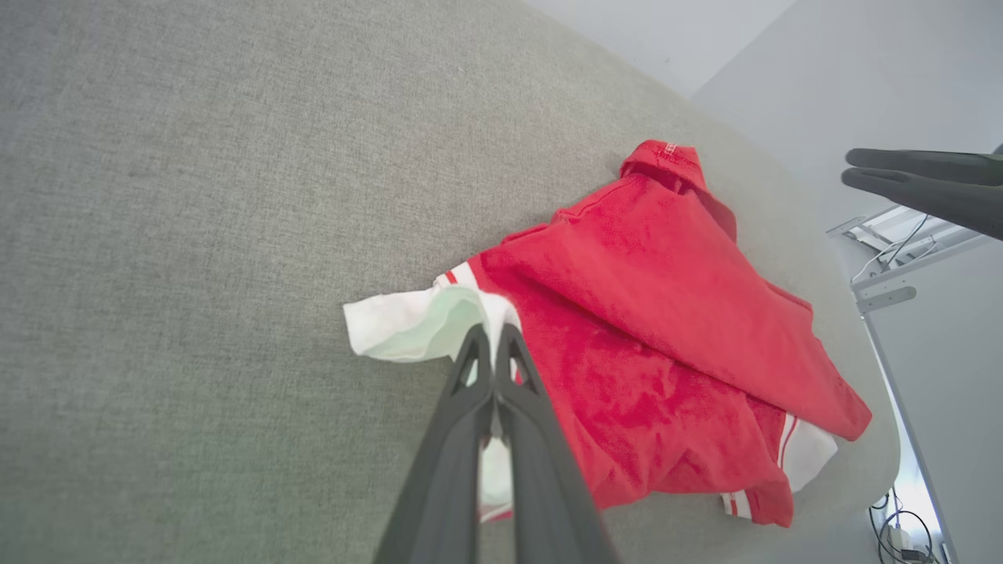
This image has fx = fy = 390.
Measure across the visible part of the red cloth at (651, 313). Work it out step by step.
Physical span ≈ 24.3 cm
Opposite edges: (586, 197), (769, 521)
Span in the image = √((769 - 586)² + (521 - 197)²) = 372 px
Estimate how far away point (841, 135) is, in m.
0.931
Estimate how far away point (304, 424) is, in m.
0.153
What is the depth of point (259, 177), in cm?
17.0
